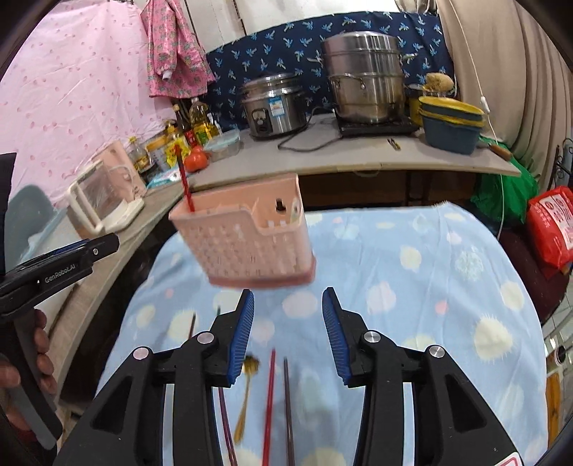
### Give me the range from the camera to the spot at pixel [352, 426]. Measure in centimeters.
I'd say 16.4 centimeters.

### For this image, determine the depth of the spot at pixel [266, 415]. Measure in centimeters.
Roughly 19.3 centimeters.

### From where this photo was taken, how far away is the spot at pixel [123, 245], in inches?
Roughly 17.5 inches from the viewpoint.

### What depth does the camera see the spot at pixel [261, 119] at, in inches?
Close to 29.6 inches.

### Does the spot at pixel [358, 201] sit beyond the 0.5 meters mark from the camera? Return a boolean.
True

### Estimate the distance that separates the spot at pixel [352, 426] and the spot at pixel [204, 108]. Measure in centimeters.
Close to 111.3 centimeters.

